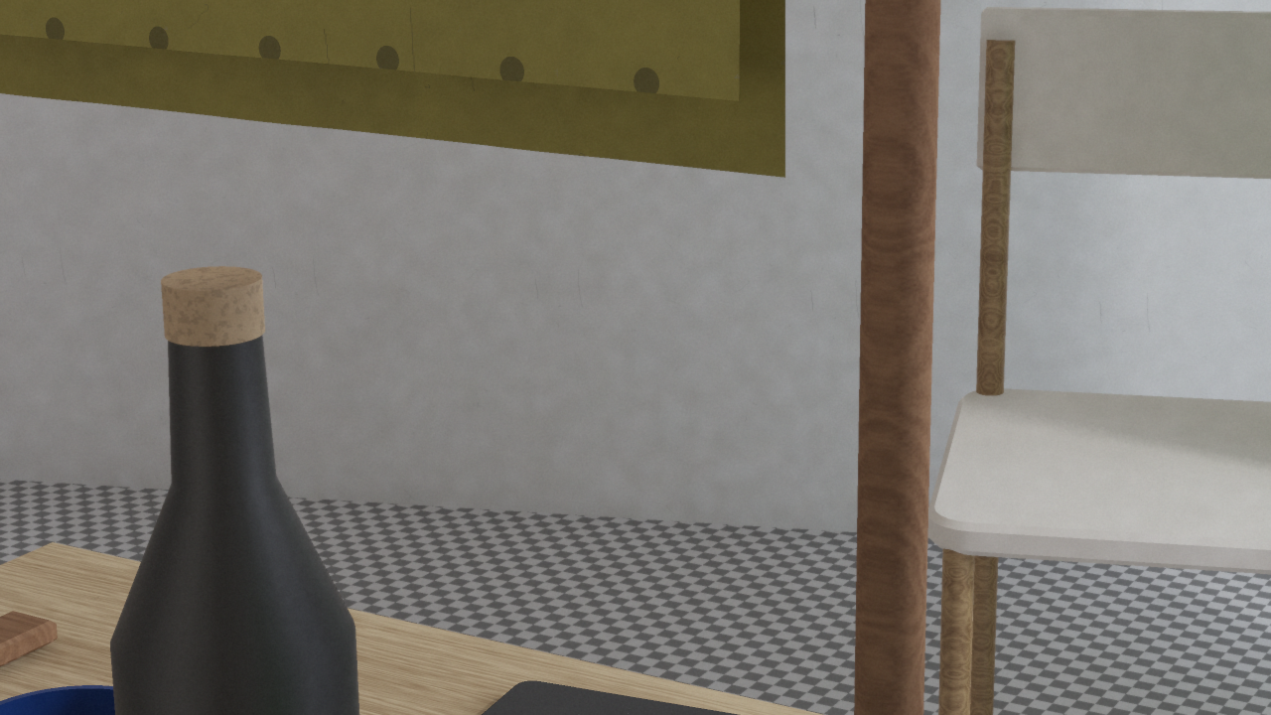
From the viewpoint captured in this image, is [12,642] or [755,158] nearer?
[755,158]

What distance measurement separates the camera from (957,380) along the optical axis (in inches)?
129.21

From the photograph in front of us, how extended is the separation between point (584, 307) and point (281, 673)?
2.653 meters

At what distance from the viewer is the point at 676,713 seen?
43.82 inches

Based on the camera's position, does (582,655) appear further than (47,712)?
Yes

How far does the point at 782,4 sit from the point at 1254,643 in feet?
7.536

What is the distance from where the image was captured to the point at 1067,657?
115.71 inches

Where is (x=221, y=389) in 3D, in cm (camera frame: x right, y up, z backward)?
(-12.3, -1.0, -71.2)

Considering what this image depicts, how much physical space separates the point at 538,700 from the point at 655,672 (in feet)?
5.891

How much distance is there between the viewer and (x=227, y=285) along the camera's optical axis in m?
0.709

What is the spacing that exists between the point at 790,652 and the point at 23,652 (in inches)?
72.74

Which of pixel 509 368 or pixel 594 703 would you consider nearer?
pixel 594 703

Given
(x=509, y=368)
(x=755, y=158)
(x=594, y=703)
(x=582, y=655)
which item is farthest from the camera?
(x=509, y=368)

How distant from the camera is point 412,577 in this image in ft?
10.580

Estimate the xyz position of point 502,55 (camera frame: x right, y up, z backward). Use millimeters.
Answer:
(-48, 110, -871)

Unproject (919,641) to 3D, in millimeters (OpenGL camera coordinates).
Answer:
(102, -102, -859)

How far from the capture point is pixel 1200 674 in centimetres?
288.6

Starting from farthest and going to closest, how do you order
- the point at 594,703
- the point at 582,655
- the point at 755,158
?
the point at 582,655 → the point at 594,703 → the point at 755,158

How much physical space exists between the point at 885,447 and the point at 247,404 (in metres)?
0.235

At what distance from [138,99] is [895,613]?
39.9 centimetres

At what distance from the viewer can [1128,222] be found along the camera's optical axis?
3.174 m

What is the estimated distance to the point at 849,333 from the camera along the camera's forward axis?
3.295m

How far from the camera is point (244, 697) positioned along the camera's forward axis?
71.5 cm
